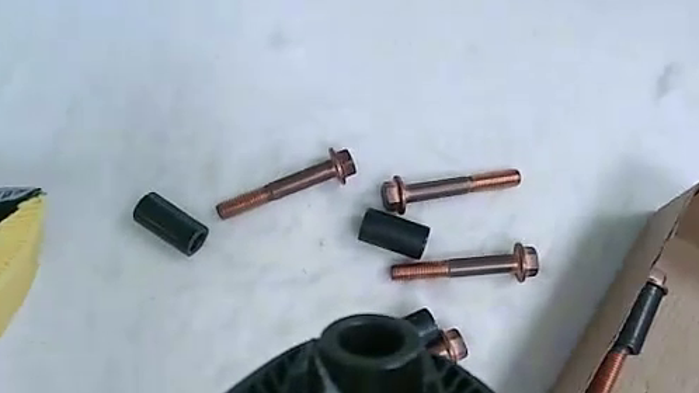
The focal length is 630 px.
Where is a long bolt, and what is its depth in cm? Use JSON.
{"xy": [338, 166], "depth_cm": 31.4}
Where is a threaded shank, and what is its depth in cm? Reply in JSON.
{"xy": [420, 270], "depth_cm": 31.3}
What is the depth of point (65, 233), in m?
0.316
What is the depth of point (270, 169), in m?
0.327
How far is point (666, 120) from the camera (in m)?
0.343
